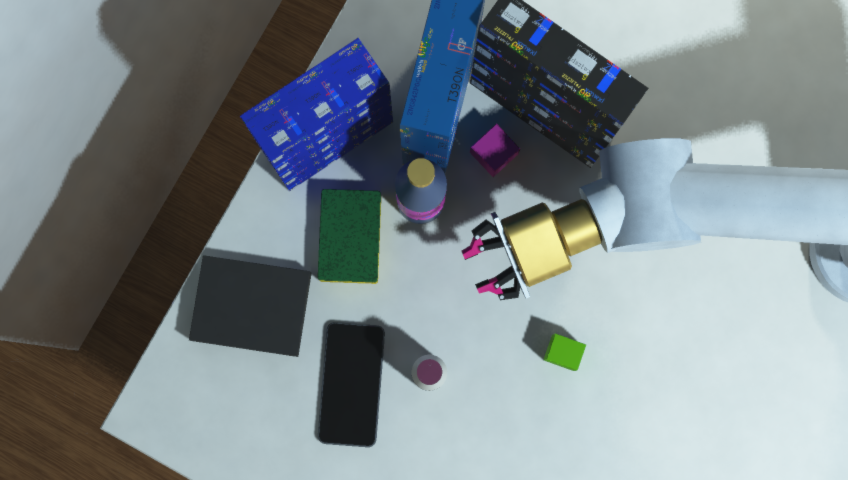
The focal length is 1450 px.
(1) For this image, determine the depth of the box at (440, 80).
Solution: 1.56 m or so.
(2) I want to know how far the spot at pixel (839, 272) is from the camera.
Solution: 1.78 m or so.
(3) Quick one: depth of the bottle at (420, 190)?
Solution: Around 1.63 m.
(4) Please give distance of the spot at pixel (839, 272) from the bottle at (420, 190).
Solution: Looks like 0.54 m.
